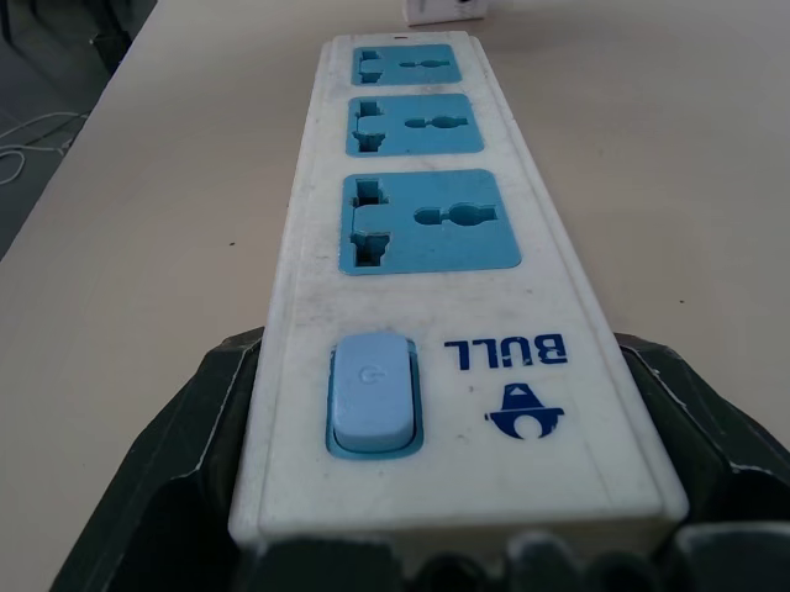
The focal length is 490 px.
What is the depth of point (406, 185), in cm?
10.1
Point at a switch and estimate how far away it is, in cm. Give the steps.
Position in the image: (372, 410)
Opposite edges: (372, 333), (372, 452)
Size in pixels = 452 - 333 = 119 px
Real size ≈ 1.6 cm
Distance from the camera = focal length * real size / size in pixels = 490 * 1.6 / 119 = 6.6 cm
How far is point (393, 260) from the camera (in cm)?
8.5
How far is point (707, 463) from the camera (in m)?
0.06
